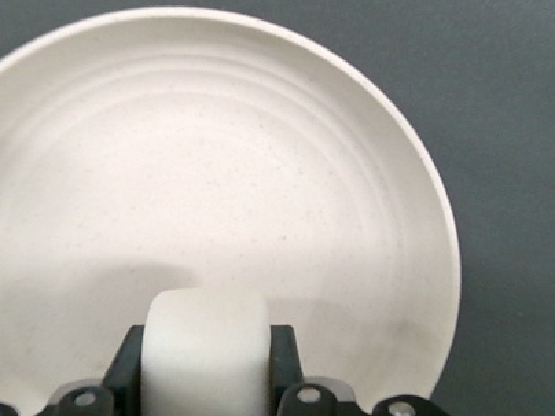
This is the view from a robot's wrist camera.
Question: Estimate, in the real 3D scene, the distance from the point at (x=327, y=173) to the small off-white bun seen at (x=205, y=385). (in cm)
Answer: 9.7 centimeters

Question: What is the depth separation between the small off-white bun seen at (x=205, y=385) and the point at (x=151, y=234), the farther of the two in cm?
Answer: 6.9 centimeters

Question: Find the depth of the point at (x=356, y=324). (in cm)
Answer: 21.7 centimeters

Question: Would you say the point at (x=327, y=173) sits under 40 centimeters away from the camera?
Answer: Yes

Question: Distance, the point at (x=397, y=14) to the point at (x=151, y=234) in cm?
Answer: 12.3 centimeters

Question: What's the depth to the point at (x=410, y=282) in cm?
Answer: 20.8 centimeters

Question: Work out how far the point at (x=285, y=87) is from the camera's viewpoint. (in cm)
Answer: 19.1 centimeters

